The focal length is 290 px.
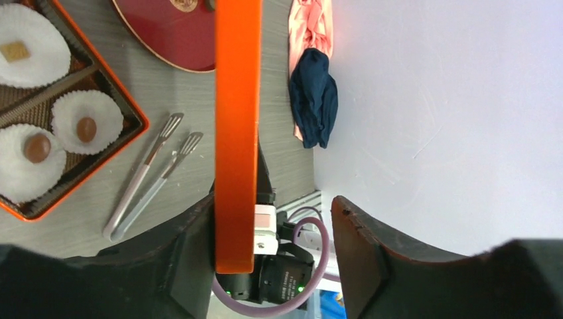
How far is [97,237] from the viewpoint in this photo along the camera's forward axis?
446 millimetres

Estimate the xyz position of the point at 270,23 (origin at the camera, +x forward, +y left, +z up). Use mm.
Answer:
(748, 28, 360)

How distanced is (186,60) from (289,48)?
35.6 centimetres

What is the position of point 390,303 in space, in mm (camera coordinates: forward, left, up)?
(66, -25, -33)

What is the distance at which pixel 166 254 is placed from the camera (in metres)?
0.071

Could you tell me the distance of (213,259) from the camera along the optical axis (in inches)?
4.60

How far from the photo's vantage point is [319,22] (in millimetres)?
826

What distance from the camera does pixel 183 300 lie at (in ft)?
0.267

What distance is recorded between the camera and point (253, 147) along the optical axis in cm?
10.8

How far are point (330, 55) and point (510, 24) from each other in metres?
0.451

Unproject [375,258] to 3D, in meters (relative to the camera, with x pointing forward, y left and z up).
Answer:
(0.074, -0.024, -0.025)

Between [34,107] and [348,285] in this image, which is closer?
[348,285]

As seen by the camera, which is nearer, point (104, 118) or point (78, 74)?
point (78, 74)

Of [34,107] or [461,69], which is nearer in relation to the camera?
[34,107]

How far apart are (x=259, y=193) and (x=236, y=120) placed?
0.196m

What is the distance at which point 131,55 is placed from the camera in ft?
1.548

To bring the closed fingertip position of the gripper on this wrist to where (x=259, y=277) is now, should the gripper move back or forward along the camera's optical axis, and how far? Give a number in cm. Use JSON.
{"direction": "forward", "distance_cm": 17.9}

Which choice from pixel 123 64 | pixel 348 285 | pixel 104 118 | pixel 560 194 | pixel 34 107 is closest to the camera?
pixel 348 285

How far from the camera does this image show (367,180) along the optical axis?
90.8 centimetres

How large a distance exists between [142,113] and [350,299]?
423mm

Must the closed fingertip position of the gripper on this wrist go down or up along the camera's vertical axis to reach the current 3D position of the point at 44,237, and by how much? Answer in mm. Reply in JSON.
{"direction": "down", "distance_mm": 87}

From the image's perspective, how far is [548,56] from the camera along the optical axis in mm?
618

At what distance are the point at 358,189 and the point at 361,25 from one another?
1.645ft

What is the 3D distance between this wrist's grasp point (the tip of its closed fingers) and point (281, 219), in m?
0.688

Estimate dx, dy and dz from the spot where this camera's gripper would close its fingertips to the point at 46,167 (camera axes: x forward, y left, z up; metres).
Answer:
(0.226, 0.309, 0.009)

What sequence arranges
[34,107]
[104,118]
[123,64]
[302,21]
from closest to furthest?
1. [34,107]
2. [104,118]
3. [123,64]
4. [302,21]
